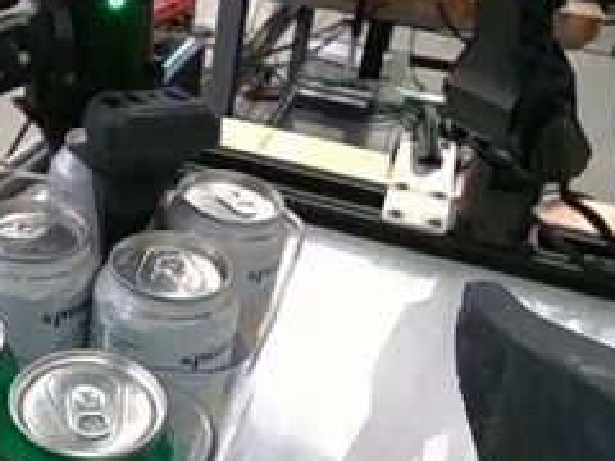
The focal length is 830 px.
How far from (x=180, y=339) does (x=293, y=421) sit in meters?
0.159

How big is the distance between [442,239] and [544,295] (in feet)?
0.264

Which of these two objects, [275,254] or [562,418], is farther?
[275,254]

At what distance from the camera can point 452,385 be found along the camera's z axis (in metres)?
0.541

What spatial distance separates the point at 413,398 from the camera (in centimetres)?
52.3

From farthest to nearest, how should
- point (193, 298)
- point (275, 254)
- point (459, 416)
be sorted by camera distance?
point (459, 416) → point (275, 254) → point (193, 298)

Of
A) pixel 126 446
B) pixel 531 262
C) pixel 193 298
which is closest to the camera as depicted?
pixel 126 446

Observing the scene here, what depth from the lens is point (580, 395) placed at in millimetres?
88

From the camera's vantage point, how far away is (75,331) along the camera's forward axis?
1.158 feet

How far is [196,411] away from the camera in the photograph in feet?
1.019

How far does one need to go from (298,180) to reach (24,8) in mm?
394

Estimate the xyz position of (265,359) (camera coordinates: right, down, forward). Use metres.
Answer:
(-0.028, 0.080, 0.527)

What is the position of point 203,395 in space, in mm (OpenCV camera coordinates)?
(-45, 70, 357)

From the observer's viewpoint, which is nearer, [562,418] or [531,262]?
[562,418]

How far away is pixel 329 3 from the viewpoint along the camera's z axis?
1.640m

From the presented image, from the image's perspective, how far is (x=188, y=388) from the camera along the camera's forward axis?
350mm

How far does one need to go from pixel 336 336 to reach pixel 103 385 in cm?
29.0

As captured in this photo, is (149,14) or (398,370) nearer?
(149,14)

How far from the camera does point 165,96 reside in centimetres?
36.8

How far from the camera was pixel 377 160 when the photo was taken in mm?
791

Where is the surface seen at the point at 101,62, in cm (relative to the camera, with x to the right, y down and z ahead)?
(-9.5, -7.8, 37.2)

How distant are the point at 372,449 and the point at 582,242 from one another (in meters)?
0.310

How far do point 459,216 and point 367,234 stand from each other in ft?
0.235
